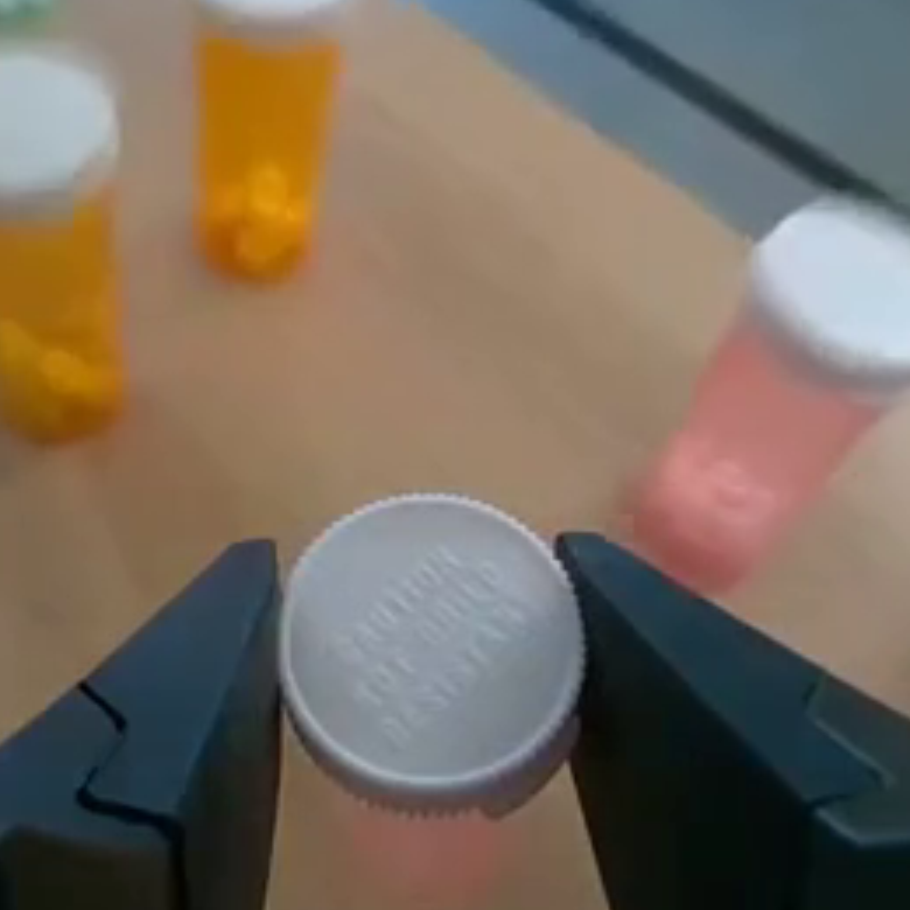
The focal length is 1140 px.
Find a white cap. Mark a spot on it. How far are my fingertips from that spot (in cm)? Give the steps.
Where the fingertips would meet: pixel (430, 582), depth ≈ 10.9 cm
White cap: pixel (432, 638), depth ≈ 9.5 cm
Forward = object depth - fingertip depth = 9.5 - 10.9 = -1.4 cm
Right of the fingertips ≈ -0.1 cm
Down from the fingertips ≈ 0.2 cm
Straight-line distance = sqrt(forward^2 + right^2 + down^2) = sqrt((-1.4)^2 + (-0.1)^2 + 0.2^2) = 1.4 cm
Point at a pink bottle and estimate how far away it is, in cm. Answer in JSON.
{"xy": [862, 313], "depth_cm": 13.8}
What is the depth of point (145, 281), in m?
0.206
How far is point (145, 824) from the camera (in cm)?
5.7
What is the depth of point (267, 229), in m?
0.203
